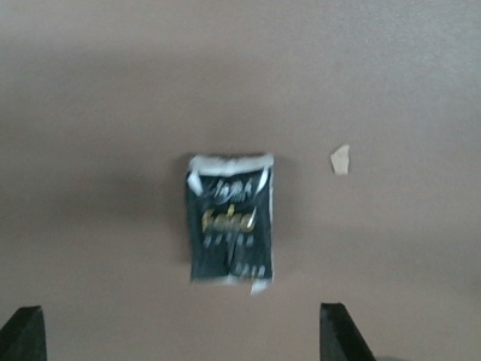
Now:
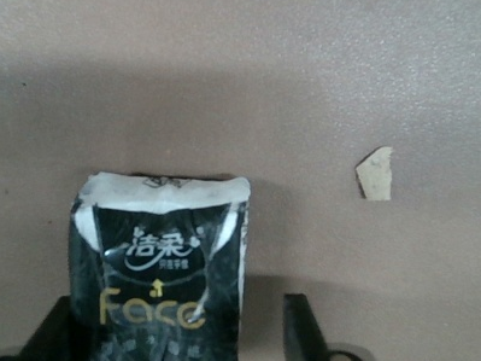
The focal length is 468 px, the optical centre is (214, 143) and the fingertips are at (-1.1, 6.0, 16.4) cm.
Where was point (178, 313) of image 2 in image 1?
[240, 224]
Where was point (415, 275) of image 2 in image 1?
[362, 215]
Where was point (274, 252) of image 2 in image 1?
[286, 199]
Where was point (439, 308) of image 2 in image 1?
[375, 232]
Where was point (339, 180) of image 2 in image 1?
[321, 162]
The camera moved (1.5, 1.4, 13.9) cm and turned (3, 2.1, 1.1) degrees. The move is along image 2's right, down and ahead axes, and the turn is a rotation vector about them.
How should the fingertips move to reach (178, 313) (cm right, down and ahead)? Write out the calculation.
Match in image 1: (240, 224)
Lens distortion: small
With the camera's turn undone = (240, 224) rotated by (-3, -2.1, -1.1) degrees = (225, 249)
Shift in y = 249 - 313 = -64 px
Pixels from centre = 249 - 143 = 106 px
Depth = (focal length * move down - pixels from centre * move ahead) / shift = (468 * 1.4 - 106 * 13.9) / (-64) = (655.2 - 1473.4) / (-64) = -818.2 / (-64) = 12.8 cm
Right of the camera = (x - centre x) * depth / focal length = (178 - 214) * 12.8 / 468 = -1.0 cm
Down from the camera = (y - centre y) * depth / focal length = (313 - 143) * 12.8 / 468 = 4.6 cm
From the fingertips = (right, down, depth) - fingertips = (-1.0, 4.6, 12.8) - (-1.1, 6.0, 16.4) = (0.1, -1.4, -3.6) cm
If I closed now, would that point be between the fingertips? maybe
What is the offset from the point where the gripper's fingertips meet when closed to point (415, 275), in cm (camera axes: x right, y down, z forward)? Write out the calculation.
Match in image 1: (362, 215)
Lens distortion: small
With the camera's turn undone = (362, 215) rotated by (-3, -2.1, -1.1) degrees = (346, 237)
Shift in x = 346 - 415 = -69 px
Pixels from centre = 346 - 214 = 132 px
Depth = (focal length * move right - pixels from centre * move ahead) / shift = (468 * 1.5 - 132 * 13.9) / (-69) = (702 - 1834.8) / (-69) = -1132.8 / (-69) = 16.4 cm
Right of the camera = (x - centre x) * depth / focal length = (415 - 214) * 16.4 / 468 = 7.0 cm
Down from the camera = (y - centre y) * depth / focal length = (275 - 143) * 16.4 / 468 = 4.6 cm
From the fingertips = (right, down, depth) - fingertips = (7.0, 4.6, 16.4) - (-1.1, 6.0, 16.4) = (8.1, -1.4, 0.0) cm
If I closed now, would that point be between the fingertips? no
